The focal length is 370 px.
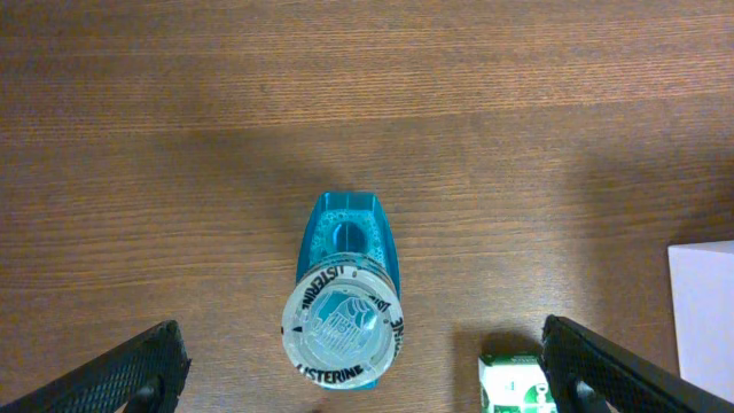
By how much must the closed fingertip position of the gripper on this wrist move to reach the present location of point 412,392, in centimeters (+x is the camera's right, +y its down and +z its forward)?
(3.3, 10.0, 17.2)

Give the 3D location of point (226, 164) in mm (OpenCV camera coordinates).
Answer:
(-103, -31, 270)

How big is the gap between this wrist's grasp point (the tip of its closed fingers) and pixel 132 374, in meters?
0.05

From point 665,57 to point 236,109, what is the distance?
0.32 meters

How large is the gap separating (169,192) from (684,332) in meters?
0.38

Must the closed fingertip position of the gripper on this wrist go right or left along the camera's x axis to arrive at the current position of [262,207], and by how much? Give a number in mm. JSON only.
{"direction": "left", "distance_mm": 76}

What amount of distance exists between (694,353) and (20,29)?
535 millimetres

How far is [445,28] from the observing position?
27.6 centimetres

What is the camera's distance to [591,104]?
27.6 cm

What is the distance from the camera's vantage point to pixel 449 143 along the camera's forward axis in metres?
0.27

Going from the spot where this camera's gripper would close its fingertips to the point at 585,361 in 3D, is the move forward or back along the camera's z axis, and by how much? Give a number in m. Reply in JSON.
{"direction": "back", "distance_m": 0.017}

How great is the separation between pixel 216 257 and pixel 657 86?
0.35 meters

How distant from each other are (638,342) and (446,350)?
14.3 cm

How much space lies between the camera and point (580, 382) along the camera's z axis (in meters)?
0.08

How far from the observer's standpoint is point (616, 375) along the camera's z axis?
0.07m

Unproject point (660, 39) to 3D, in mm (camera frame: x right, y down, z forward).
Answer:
(221, -127, 279)

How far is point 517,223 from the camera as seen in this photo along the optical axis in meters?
0.27

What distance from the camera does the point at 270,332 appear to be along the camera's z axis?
26.7 cm

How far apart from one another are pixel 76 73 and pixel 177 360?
280 mm

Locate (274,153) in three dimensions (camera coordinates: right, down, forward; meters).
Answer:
(-0.068, -0.039, 0.271)

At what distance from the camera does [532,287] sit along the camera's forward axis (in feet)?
0.89

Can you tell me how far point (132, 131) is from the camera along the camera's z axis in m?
0.27
